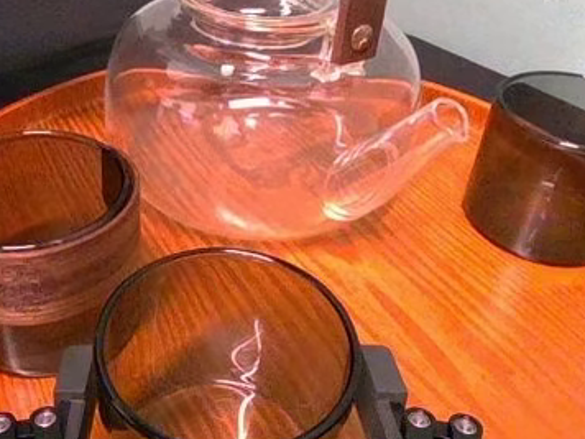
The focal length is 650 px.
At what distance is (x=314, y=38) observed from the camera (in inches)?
9.59

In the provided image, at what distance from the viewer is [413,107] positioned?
0.283 metres

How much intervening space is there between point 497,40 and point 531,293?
24.2 centimetres

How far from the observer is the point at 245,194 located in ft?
0.839

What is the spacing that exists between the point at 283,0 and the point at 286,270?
0.119 m

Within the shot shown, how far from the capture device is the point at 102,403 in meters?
0.161

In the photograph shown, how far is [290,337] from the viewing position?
7.64 inches

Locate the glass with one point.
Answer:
[227,375]

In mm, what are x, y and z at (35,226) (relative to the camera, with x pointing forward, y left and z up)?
(248, 102, -3)

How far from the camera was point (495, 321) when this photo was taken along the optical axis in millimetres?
264

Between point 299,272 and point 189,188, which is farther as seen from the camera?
point 189,188

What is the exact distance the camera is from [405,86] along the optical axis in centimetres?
27.3

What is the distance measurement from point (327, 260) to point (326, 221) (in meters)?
0.023

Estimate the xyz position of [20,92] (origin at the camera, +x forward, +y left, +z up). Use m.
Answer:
(0.374, 0.166, 0.077)

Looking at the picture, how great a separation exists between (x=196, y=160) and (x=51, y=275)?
86 millimetres

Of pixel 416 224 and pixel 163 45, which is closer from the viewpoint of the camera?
pixel 163 45

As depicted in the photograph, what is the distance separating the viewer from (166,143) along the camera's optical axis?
9.98 inches

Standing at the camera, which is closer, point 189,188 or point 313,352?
point 313,352
